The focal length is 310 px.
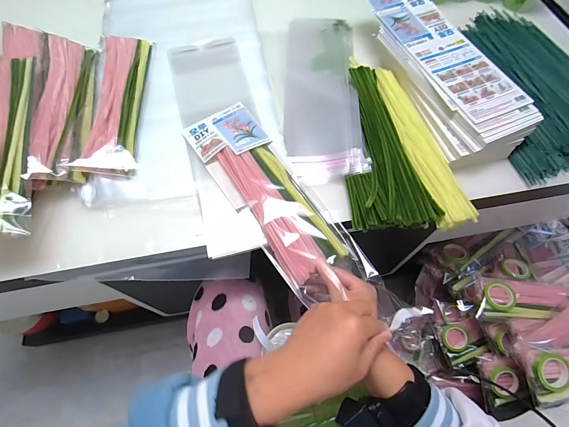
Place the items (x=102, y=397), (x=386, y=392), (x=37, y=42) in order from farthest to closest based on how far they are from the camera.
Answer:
(x=102, y=397), (x=37, y=42), (x=386, y=392)

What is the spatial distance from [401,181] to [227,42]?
437 millimetres

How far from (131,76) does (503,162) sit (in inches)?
25.37

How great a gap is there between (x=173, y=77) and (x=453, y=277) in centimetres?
72.9

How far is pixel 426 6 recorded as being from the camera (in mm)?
573

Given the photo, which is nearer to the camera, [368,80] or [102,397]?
[368,80]

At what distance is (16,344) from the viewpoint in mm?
879

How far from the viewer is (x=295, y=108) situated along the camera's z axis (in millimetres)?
538

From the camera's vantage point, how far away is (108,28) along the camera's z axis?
0.663 m

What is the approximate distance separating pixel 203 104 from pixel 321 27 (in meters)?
0.320

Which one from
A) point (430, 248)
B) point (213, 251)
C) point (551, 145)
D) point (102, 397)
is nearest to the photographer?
point (213, 251)

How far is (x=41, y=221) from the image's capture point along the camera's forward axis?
0.446 metres

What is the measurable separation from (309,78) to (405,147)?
0.742 feet

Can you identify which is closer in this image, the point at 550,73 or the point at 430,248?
the point at 550,73

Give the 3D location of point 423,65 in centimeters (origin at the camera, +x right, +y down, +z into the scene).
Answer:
(22.6, -24.0, 50.0)

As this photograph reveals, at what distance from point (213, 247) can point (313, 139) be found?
232 millimetres

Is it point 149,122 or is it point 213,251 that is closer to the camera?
point 213,251

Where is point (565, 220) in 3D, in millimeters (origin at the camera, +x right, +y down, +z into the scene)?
(933, 24, 1024)

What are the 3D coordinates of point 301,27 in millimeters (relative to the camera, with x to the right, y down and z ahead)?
(36, -398, 658)

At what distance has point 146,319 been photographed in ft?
3.007

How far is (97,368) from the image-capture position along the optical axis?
0.881 m

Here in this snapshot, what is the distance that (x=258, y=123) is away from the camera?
0.502 metres

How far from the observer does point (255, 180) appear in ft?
1.450
